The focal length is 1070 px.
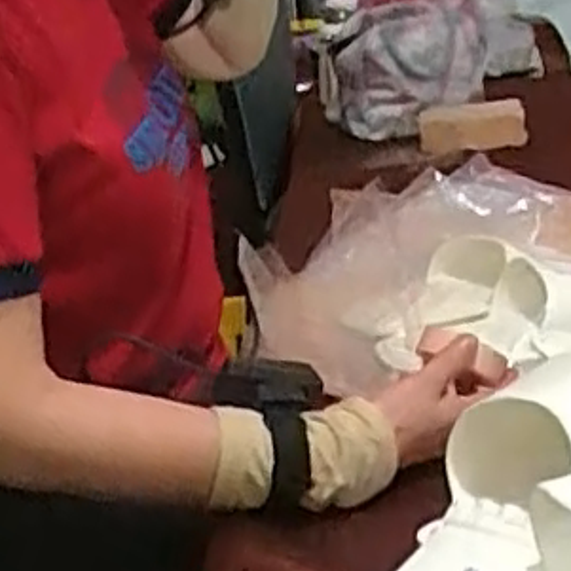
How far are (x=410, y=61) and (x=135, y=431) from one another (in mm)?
1149

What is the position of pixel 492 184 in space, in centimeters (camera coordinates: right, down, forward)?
(23.1, -11.3, 119.7)

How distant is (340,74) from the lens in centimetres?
173.9

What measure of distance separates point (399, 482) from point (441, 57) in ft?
3.563

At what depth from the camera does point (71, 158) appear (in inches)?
26.90

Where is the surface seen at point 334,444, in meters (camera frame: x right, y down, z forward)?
(0.031, 0.101, 0.689)

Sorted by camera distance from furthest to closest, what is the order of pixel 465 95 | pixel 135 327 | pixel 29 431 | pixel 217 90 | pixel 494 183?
pixel 217 90 → pixel 465 95 → pixel 494 183 → pixel 135 327 → pixel 29 431

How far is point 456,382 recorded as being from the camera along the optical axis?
76.4 cm

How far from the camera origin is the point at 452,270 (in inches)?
40.59

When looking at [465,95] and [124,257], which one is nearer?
[124,257]

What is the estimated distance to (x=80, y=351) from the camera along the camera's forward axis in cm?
70.8

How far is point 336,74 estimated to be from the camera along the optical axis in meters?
1.754

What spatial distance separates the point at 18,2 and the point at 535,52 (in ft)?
6.003

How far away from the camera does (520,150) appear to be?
1.570m

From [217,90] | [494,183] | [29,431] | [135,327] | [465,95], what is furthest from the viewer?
[217,90]

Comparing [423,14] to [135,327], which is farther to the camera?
[423,14]

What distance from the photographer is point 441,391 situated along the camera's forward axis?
2.450 feet

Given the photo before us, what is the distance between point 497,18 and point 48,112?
1.942 meters

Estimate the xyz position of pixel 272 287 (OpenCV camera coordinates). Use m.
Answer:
(-0.012, 0.002, 0.990)

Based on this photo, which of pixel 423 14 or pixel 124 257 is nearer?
pixel 124 257

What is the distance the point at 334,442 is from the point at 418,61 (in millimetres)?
1091

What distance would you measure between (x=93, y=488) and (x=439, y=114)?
1093mm

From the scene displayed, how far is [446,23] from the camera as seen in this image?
170.6 cm
